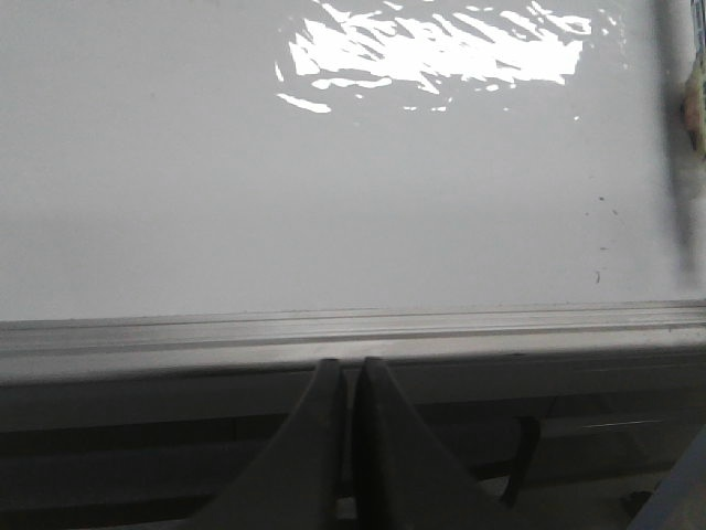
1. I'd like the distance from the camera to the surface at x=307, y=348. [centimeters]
17.9
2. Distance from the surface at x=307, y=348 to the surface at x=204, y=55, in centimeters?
11.0
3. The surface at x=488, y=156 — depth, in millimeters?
204
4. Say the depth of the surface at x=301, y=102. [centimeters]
19.8
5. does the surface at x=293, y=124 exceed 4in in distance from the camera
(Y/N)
Y
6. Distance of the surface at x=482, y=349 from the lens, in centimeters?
19.3
